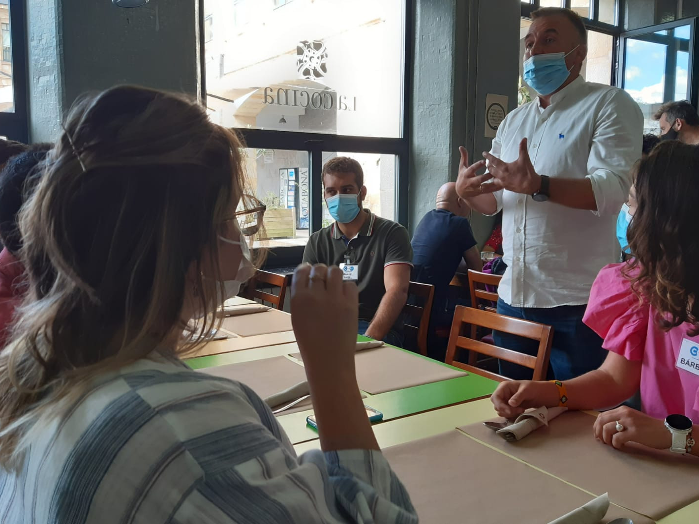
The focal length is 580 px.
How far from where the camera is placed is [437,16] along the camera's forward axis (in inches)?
175

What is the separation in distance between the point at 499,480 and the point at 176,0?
301 centimetres

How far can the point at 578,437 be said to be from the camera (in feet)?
3.87

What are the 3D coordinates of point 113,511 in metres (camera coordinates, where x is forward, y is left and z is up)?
(0.52, 0.21, -0.23)

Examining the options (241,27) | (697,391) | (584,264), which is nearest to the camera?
(697,391)

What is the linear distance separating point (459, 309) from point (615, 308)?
0.63 metres

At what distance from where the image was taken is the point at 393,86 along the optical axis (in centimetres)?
464

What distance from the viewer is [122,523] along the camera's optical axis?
0.52m

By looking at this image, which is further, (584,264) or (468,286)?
(468,286)

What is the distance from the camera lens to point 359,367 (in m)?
1.69

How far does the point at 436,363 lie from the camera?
1733 mm

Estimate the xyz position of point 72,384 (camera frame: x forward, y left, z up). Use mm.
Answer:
(583, 282, -124)

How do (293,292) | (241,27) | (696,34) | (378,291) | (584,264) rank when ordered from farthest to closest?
(696,34), (241,27), (378,291), (584,264), (293,292)

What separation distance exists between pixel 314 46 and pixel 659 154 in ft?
10.9

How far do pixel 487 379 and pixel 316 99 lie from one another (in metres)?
3.08

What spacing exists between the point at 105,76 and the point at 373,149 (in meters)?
2.13

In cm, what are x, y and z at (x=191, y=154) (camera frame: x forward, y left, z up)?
(64, 17, 12)

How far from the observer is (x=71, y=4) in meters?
2.81

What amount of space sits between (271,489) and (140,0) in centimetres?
267

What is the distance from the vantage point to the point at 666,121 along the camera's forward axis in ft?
16.6

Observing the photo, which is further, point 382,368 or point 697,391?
point 382,368

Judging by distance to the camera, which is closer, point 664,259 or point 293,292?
point 293,292

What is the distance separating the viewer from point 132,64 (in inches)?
118
